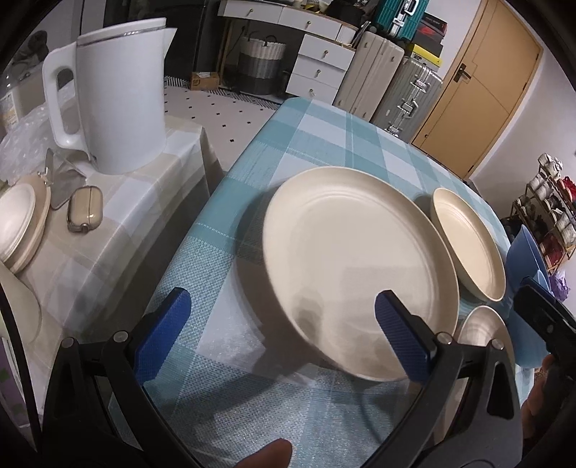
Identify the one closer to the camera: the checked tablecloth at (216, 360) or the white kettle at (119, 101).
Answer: the checked tablecloth
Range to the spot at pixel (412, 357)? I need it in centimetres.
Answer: about 6.3 centimetres
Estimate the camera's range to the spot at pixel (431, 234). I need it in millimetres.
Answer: about 238 millimetres
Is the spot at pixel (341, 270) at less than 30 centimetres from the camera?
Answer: yes
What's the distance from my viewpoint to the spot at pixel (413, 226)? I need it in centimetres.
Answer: about 25.4 centimetres
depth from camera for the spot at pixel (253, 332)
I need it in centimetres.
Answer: about 14.8 centimetres
